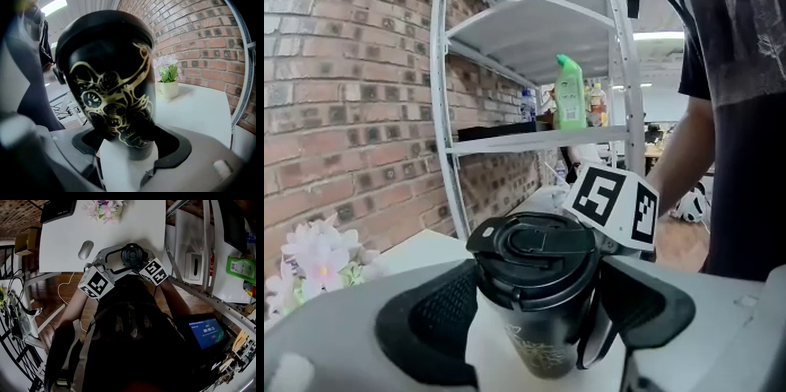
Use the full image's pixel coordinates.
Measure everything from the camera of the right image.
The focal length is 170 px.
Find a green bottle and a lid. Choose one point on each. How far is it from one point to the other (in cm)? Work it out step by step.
Green bottle: at (568, 94), depth ≈ 45.2 cm
Lid: at (535, 244), depth ≈ 10.9 cm
Offset across the image ≈ 29.7 cm
Depth offset = 45.2 - 10.9 = 34.3 cm
Straight-line distance = sqrt(offset across the image^2 + depth offset^2) = sqrt(29.7^2 + 34.3^2) = 45.4 cm
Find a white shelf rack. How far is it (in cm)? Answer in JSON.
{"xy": [535, 60], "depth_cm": 79.1}
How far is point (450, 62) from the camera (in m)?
0.57
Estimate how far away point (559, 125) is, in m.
0.49
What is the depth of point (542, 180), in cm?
144.9
